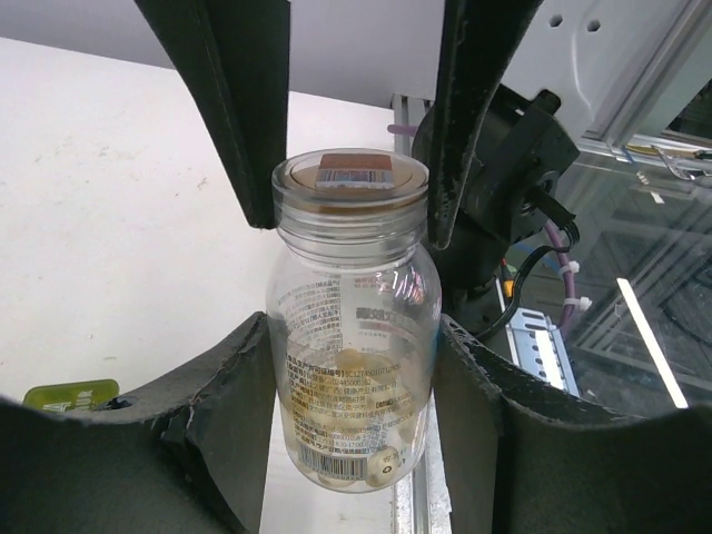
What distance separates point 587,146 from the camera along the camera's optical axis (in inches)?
21.69

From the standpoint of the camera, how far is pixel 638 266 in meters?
0.40

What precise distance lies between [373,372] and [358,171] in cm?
5.1

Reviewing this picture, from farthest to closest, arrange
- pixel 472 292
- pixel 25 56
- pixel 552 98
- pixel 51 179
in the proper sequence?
1. pixel 25 56
2. pixel 51 179
3. pixel 472 292
4. pixel 552 98

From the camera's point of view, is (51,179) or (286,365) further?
(51,179)

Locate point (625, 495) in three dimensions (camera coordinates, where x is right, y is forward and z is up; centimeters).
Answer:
(2.8, 4.5, -2.3)

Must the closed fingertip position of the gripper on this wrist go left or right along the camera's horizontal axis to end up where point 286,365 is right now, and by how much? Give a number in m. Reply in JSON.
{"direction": "left", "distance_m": 0.019}

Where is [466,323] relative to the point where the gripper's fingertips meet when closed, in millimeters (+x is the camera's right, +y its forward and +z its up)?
(79, 162, -19)

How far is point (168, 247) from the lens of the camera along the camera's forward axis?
31.6 centimetres

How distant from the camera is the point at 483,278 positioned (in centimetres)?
30.8

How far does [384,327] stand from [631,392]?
0.27 meters

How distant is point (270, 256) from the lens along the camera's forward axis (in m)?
0.33

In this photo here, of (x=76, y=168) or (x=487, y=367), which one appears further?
(x=76, y=168)

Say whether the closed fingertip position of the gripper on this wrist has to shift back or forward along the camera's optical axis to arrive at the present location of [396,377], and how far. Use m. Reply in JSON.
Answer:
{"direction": "back", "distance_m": 0.034}

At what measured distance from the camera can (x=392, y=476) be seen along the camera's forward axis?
5.38 inches

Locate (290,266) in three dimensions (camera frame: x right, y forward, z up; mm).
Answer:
(-16, 110, 1)

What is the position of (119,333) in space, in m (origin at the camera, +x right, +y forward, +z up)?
(-0.144, 0.262, -0.037)

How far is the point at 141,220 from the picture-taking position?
33.0 cm

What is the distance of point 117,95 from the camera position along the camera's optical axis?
44.6cm

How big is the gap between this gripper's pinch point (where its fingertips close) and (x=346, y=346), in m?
0.04

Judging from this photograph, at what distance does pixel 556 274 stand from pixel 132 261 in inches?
13.18

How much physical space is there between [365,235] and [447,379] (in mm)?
47

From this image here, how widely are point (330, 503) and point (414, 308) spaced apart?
6.04 inches

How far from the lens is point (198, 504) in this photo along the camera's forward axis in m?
0.07

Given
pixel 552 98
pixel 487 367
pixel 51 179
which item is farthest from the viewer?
pixel 51 179

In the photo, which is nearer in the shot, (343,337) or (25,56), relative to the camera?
(343,337)

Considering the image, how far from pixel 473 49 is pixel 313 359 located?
79 mm
